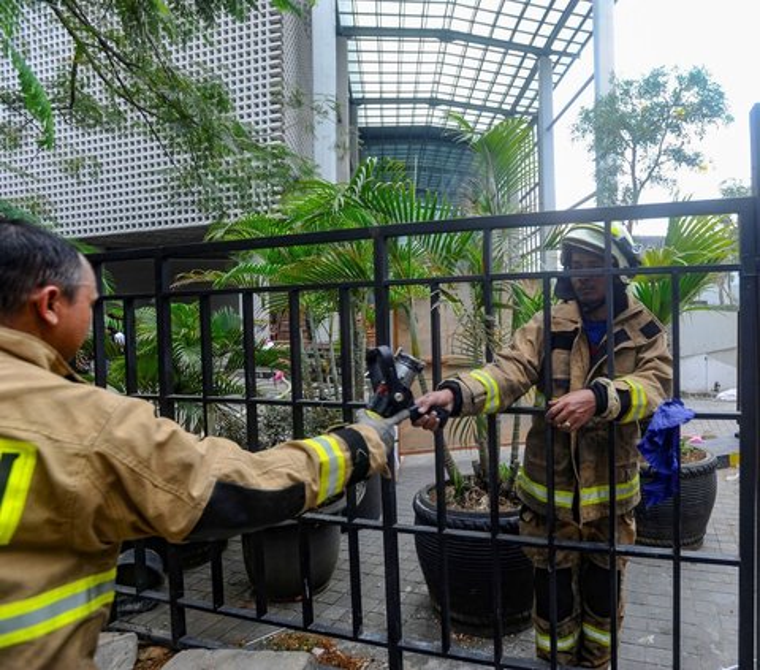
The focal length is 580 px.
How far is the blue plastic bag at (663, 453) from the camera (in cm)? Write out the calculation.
Edges: (674, 399), (648, 507)
Real size ≈ 36.5 cm
Apparent size = sqrt((674 - 648)^2 + (507 - 399)^2) = 111 px
Depth = focal length * real size / apparent size = 580 * 36.5 / 111 = 190.7 cm
